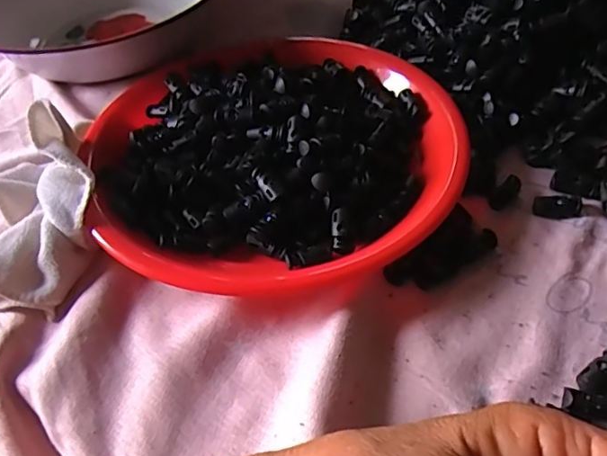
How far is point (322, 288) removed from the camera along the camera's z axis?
0.316 metres

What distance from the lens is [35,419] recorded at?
285 millimetres

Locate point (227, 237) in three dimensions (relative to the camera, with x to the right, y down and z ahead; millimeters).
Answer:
(-47, 6, 336)

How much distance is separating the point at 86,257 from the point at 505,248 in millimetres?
257

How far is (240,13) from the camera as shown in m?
0.519

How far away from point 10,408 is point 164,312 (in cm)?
9.1

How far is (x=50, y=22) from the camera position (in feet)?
1.695

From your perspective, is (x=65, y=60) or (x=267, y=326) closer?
(x=267, y=326)

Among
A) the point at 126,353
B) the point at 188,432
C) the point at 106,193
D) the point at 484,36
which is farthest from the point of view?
the point at 484,36

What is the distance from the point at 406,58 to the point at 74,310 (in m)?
0.309

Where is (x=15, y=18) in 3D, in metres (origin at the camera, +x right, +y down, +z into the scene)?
(-0.261, -0.190, 0.494)

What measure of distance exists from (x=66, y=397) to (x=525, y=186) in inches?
12.02

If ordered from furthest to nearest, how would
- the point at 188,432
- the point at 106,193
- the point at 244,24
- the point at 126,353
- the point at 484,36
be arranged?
the point at 244,24 > the point at 484,36 > the point at 106,193 > the point at 126,353 > the point at 188,432

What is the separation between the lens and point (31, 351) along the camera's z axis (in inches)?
12.14

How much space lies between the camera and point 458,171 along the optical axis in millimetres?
349

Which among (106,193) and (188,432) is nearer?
(188,432)

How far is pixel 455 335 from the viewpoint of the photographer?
30.0cm

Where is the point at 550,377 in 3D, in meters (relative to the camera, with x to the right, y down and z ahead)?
(0.125, 0.076, 0.280)

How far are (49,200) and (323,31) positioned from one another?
30.6 centimetres

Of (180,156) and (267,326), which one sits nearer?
(267,326)

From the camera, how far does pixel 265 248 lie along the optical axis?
13.06 inches

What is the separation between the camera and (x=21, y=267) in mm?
320

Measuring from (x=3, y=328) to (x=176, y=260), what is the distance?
0.104 metres
